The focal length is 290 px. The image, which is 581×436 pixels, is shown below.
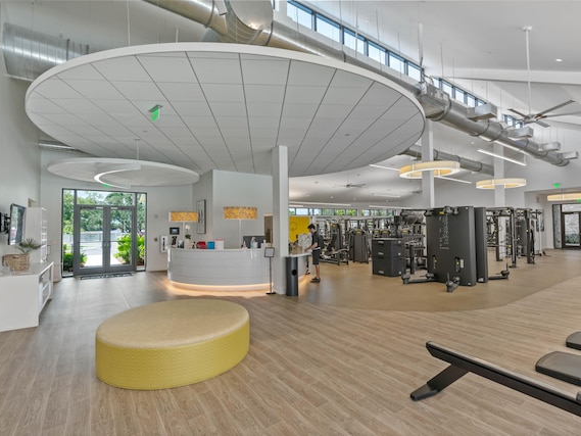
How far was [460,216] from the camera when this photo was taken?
7.38m

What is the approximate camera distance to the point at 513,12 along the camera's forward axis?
15.7ft

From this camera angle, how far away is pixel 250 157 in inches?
310

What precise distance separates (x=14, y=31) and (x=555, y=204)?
2445 cm

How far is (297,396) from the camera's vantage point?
8.40ft

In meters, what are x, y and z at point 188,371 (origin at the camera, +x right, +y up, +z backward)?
(-0.97, -1.45, -2.77)

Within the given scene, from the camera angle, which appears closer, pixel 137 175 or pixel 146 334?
pixel 146 334

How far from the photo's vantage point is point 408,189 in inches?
809

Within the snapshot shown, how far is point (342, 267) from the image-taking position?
11206 mm

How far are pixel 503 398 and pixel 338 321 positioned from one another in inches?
93.6

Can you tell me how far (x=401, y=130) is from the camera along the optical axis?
5.59 meters

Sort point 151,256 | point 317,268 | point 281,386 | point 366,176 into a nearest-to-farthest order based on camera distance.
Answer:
point 281,386 < point 317,268 < point 151,256 < point 366,176

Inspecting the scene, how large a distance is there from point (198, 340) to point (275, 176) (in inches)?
185

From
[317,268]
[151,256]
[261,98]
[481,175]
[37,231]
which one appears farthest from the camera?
[481,175]

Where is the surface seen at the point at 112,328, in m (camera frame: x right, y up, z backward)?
(-1.87, -1.16, -3.07)

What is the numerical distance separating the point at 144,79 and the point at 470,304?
645cm

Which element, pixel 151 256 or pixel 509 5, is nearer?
pixel 509 5

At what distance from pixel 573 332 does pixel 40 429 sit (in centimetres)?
602

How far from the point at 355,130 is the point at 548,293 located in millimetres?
5500

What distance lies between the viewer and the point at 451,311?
5.09 m

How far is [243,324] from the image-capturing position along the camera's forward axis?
10.9ft

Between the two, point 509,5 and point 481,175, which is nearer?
point 509,5

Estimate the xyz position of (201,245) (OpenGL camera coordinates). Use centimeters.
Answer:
(-238, -74, -782)
